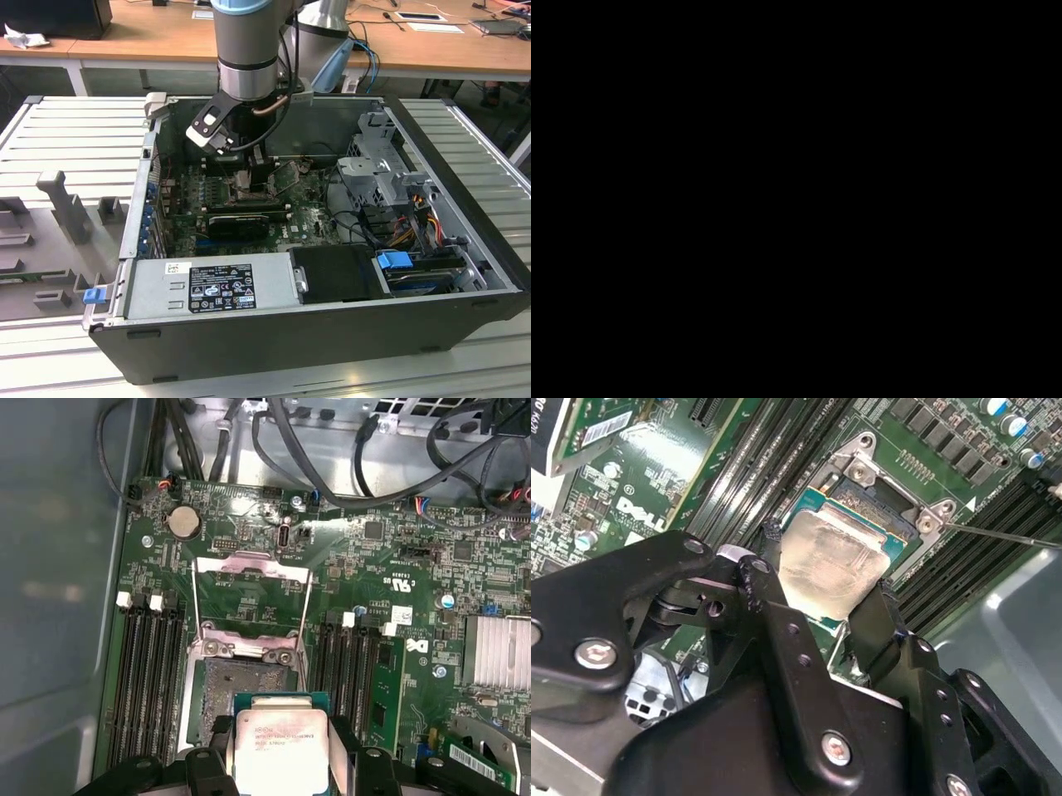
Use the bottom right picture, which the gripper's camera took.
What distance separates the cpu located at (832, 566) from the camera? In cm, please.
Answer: about 14.3 cm
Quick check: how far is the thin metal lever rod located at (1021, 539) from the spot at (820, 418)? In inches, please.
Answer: about 4.9 in
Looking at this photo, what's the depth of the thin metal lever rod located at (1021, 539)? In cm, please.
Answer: about 19.3 cm
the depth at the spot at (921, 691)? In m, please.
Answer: about 0.092 m
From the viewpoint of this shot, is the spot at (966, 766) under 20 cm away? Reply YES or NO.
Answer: YES
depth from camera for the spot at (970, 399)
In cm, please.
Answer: about 15.7 cm
